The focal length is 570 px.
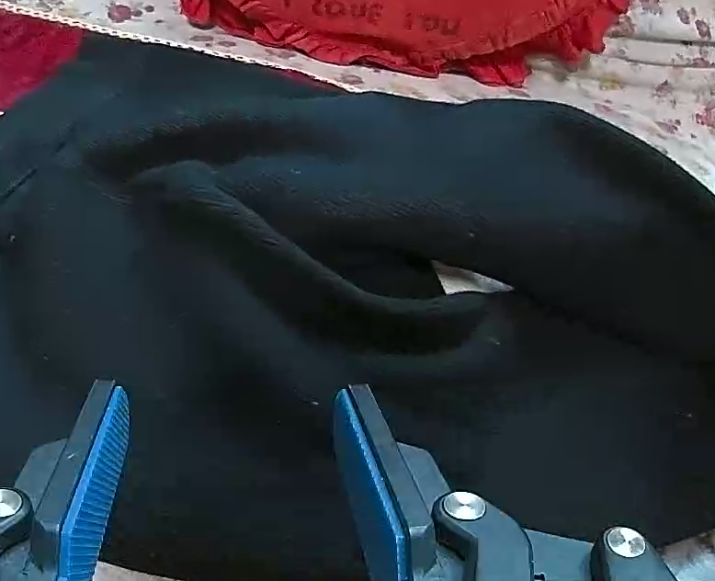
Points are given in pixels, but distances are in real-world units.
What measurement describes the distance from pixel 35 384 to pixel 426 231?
0.149 m

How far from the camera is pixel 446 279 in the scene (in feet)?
0.734

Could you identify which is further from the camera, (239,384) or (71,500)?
(239,384)

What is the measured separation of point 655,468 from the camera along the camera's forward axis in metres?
0.209

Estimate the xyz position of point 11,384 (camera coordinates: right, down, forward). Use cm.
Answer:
(-11.4, 3.3, 16.2)

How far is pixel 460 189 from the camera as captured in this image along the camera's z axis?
211mm

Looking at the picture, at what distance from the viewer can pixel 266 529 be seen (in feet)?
0.541

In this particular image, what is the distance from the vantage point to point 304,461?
176mm

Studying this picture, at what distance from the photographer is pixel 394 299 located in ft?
0.651

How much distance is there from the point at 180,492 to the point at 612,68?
51.6 cm

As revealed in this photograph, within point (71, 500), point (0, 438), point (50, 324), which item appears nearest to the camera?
point (71, 500)

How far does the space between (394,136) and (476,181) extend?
39 millimetres

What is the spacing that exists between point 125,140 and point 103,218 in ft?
0.134

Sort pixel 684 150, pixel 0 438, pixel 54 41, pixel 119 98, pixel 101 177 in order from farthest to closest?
1. pixel 684 150
2. pixel 54 41
3. pixel 119 98
4. pixel 101 177
5. pixel 0 438

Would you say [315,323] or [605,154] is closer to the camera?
[315,323]

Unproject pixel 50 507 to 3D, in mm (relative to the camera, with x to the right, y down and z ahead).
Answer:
(-44, 34, 71)

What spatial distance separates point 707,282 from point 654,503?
0.302 ft

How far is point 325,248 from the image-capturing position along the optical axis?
20.7cm

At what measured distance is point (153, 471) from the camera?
0.540 ft

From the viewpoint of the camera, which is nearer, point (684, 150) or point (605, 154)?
point (605, 154)

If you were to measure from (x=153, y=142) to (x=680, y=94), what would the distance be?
20.47 inches

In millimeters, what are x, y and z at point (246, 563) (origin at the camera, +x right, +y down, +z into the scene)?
(-31, 85, 160)

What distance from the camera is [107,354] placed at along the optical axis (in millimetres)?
173
